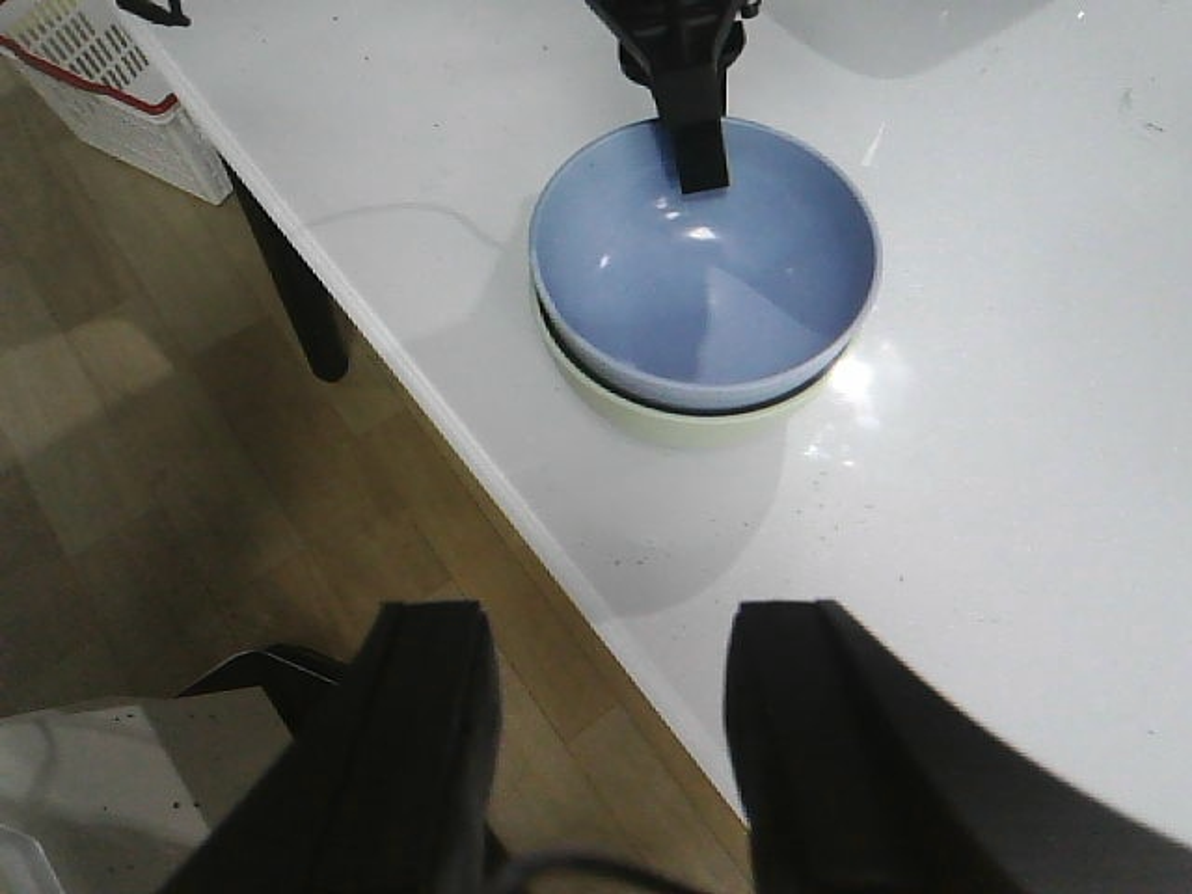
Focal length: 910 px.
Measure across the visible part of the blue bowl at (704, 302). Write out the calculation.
Physical size: about 13.1 cm
Edges: (531, 266), (876, 266)
Size in pixels = 876 - 531 = 345 px
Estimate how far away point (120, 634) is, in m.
1.153
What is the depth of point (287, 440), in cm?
127.0
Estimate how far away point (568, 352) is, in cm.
34.7
